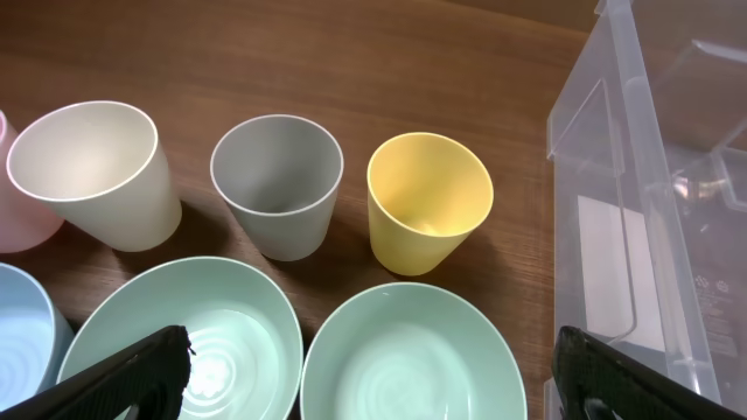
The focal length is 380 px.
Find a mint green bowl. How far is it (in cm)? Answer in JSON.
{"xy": [411, 361], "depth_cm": 24.9}
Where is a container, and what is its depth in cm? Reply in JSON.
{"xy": [647, 121], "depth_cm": 19.8}
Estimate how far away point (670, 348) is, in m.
0.14
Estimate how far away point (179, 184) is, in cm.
30.7
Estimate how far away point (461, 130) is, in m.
0.37
